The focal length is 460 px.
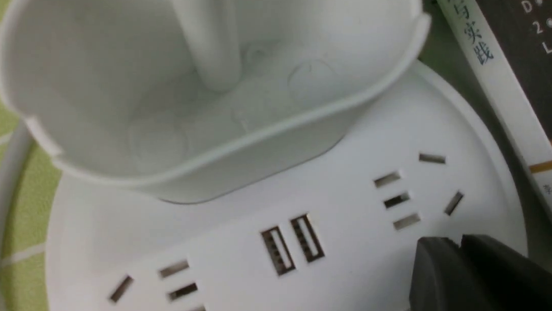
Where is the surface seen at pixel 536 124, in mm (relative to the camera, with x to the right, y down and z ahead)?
(71, -8, 124)

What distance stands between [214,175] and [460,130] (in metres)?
0.079

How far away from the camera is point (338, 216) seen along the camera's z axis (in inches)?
4.94

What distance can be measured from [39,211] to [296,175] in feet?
0.286

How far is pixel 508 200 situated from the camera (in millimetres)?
130

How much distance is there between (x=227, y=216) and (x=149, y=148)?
1.11 inches

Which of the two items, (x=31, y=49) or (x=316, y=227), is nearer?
(x=31, y=49)

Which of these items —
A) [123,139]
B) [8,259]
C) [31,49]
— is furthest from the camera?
[8,259]

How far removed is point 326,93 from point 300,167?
22 mm

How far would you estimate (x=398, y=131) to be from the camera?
5.12 inches

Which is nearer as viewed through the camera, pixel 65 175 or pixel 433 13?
pixel 65 175

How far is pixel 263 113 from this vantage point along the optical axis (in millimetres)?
130

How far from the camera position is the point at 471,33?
0.134 metres

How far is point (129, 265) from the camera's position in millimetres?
122

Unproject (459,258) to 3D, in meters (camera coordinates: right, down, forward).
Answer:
(0.041, 0.023, 0.103)

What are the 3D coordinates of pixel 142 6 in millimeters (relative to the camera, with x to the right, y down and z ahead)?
(-27, -30, 93)

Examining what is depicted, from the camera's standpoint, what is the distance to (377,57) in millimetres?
104

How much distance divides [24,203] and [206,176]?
0.312 ft

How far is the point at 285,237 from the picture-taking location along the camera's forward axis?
124 mm

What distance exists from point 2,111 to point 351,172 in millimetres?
119

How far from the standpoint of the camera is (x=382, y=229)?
0.411 ft

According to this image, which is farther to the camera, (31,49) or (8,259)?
(8,259)

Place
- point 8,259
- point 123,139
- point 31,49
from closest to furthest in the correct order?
point 31,49 < point 123,139 < point 8,259
